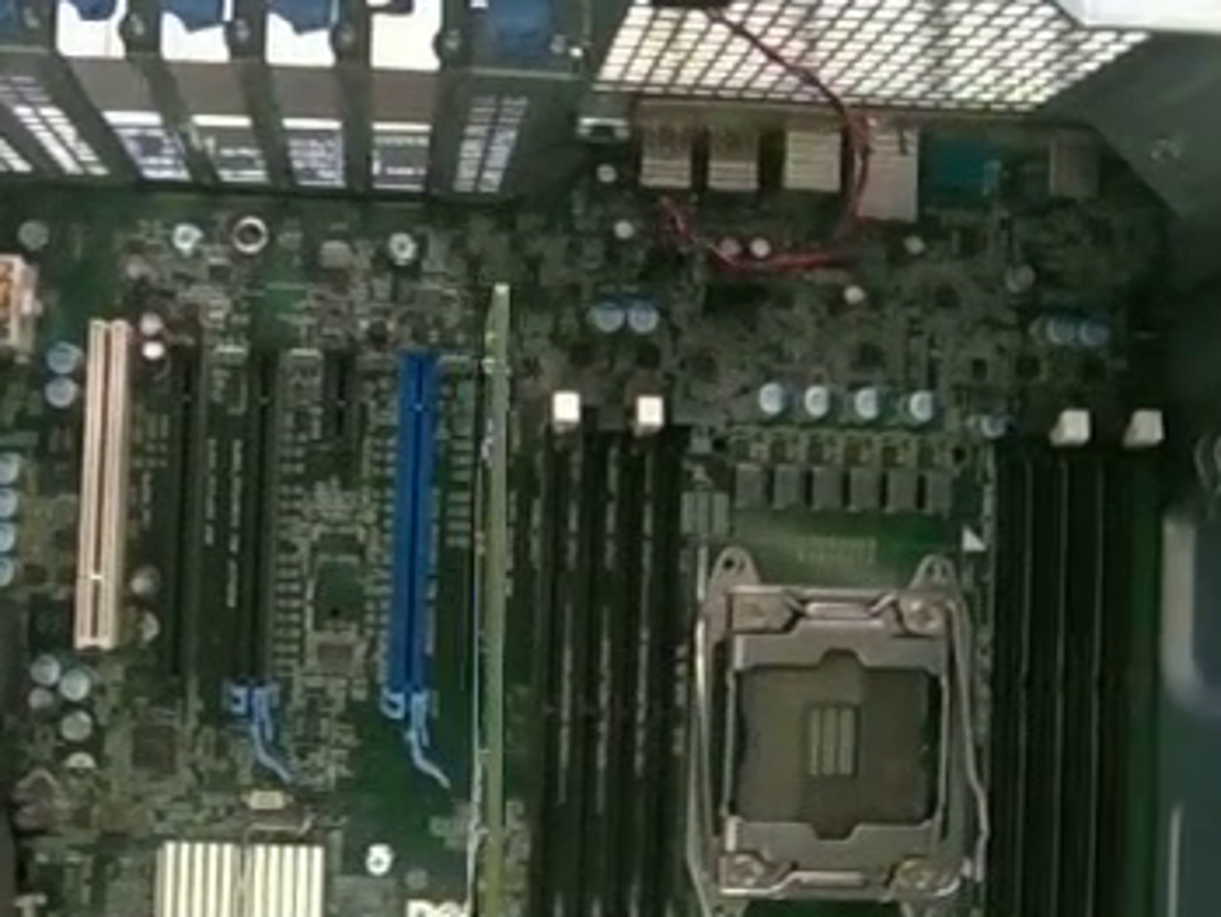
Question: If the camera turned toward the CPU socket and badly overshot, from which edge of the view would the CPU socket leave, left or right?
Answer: left

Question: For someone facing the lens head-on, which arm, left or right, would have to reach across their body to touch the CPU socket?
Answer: right

